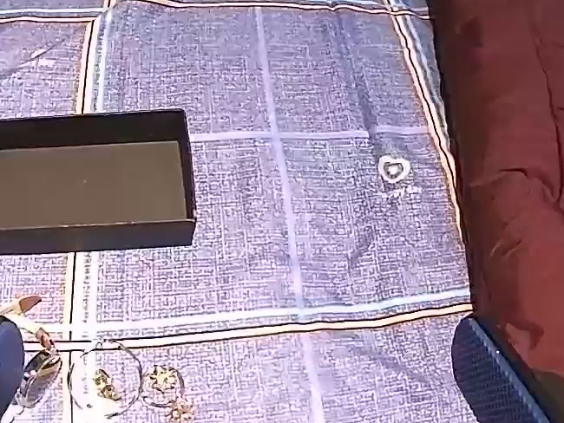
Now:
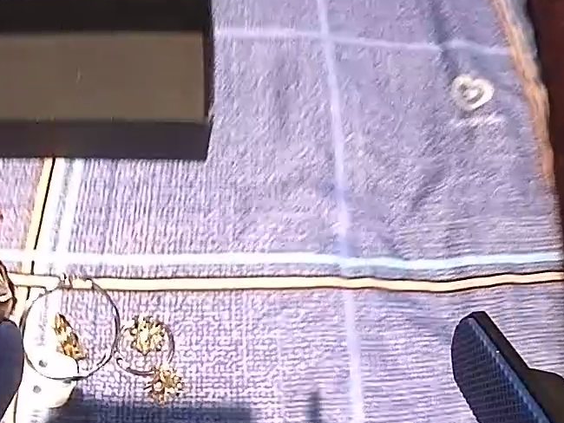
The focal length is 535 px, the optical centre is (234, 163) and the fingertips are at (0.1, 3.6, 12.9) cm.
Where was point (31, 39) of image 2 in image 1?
[40, 151]
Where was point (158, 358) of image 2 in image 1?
[173, 393]
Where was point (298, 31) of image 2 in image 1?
[253, 131]
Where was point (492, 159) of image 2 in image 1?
[411, 221]
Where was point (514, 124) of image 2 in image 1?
[429, 191]
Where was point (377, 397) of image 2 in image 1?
[333, 407]
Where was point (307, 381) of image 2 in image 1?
[281, 400]
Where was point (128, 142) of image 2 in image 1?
[133, 237]
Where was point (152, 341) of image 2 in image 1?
[167, 382]
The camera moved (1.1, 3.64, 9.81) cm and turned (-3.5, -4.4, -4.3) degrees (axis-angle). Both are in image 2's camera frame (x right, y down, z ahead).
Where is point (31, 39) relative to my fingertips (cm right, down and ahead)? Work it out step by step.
Same point in image 1: (40, 151)
Lens distortion: too large to triangulate
Depth ~ 33.0 cm
Right of the camera ~ -13.4 cm
Down from the camera ~ -8.2 cm
From the fingertips = (right, down, depth) - fingertips = (-13.4, -8.2, 33.0) - (0.1, 3.6, 12.9) = (-13.5, -11.8, 20.1) cm
Between the fingers? no
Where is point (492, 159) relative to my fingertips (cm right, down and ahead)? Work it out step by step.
Same point in image 1: (411, 221)
Lens distortion: too large to triangulate
Depth ~ 30.7 cm
Right of the camera ~ 16.2 cm
Down from the camera ~ -0.3 cm
From the fingertips = (right, down, depth) - fingertips = (16.2, -0.3, 30.7) - (0.1, 3.6, 12.9) = (16.1, -3.9, 17.8) cm
Between the fingers? no
